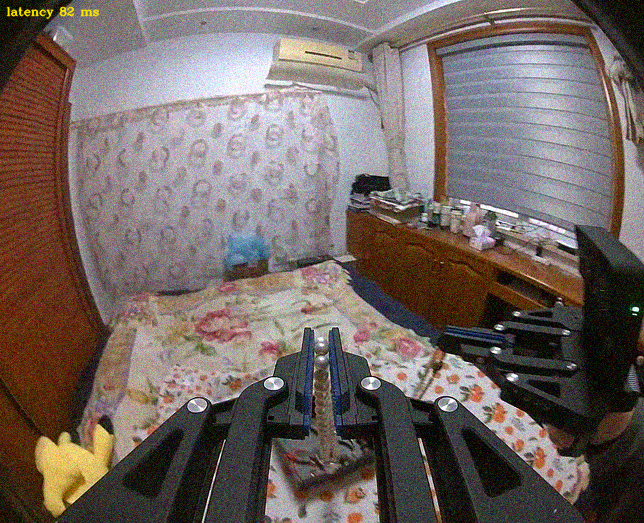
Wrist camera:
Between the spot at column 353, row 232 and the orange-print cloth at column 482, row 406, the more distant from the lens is the spot at column 353, row 232.
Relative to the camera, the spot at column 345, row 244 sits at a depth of 2.48 m.
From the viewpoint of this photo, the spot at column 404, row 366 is 0.46 m away.
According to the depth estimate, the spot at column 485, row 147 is 1.33 m from the camera.
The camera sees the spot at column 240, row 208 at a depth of 1.94 m.
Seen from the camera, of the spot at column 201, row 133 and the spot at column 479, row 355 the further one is the spot at column 201, row 133.
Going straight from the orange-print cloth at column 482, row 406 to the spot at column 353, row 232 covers 2.10 m.
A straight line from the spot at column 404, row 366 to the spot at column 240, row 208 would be 1.86 m long.
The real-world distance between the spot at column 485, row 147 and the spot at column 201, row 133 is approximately 2.15 m.
